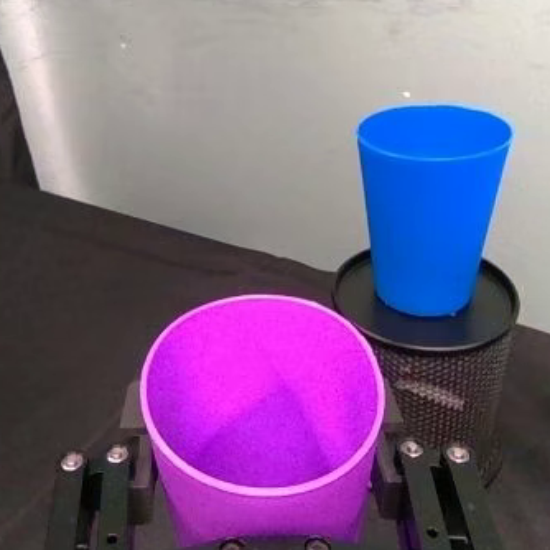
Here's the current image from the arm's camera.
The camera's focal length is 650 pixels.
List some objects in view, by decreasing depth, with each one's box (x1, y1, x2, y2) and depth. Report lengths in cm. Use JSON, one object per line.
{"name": "black mesh container", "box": [333, 250, 519, 482], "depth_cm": 27.4}
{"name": "blue plastic cup", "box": [357, 105, 512, 316], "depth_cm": 25.1}

